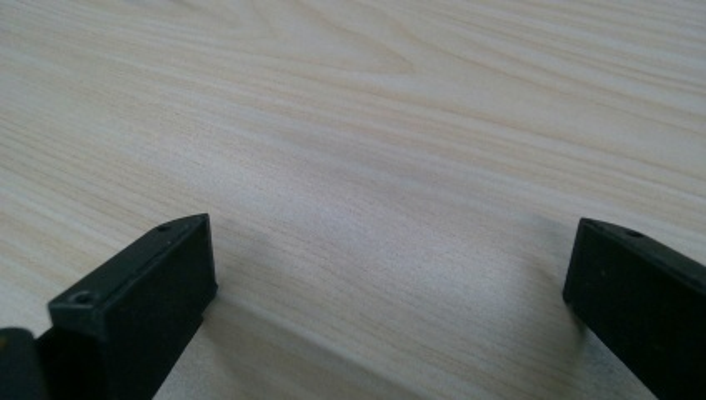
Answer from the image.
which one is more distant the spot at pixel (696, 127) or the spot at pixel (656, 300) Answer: the spot at pixel (696, 127)
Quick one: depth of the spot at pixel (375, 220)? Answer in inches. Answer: 4.3 inches
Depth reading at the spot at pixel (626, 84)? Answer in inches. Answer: 5.3 inches
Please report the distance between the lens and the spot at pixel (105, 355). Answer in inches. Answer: 2.0 inches
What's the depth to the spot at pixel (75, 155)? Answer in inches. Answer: 4.7 inches
